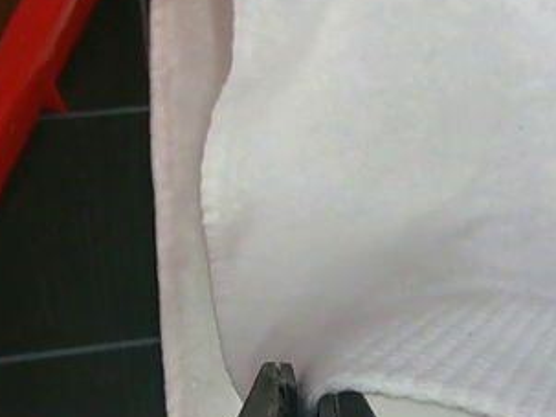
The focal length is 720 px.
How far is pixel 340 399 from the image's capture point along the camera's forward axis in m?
0.118

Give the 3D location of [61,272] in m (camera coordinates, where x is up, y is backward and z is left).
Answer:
(-0.029, -0.322, 0.095)

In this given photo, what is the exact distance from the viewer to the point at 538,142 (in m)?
0.330

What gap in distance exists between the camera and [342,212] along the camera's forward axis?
30.0 cm

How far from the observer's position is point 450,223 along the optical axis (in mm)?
297

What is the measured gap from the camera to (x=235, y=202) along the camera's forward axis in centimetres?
30.0

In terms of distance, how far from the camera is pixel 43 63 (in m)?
0.275

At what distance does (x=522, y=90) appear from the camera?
33.9cm

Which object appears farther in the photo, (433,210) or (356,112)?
(356,112)

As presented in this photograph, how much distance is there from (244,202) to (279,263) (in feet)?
0.110

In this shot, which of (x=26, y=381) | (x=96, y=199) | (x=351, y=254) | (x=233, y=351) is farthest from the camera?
(x=96, y=199)

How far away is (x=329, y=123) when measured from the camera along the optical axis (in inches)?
12.66

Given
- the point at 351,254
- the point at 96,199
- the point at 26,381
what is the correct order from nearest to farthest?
the point at 351,254 → the point at 26,381 → the point at 96,199

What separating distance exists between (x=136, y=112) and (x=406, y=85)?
12.5 cm

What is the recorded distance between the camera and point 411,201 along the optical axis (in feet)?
1.002

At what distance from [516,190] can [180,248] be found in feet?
0.487

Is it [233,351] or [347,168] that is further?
[347,168]

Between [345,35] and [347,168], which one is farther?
[345,35]

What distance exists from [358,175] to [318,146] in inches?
0.85

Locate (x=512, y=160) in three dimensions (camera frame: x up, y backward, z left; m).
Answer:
(0.021, -0.324, -0.106)

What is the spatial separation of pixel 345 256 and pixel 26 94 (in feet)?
0.434

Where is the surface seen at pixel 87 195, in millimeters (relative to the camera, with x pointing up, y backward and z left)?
(5, -333, 85)
